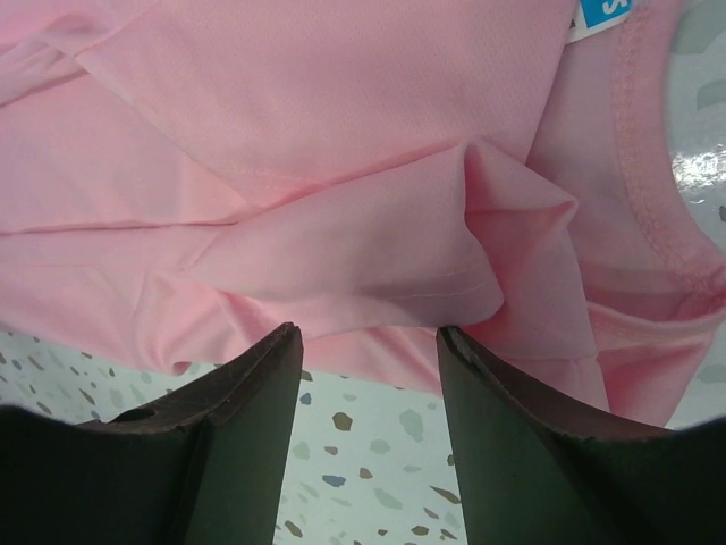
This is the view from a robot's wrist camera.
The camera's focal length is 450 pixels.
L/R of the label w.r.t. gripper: right
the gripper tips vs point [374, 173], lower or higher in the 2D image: lower
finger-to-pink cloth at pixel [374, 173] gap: 55mm
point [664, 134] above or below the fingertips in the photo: above
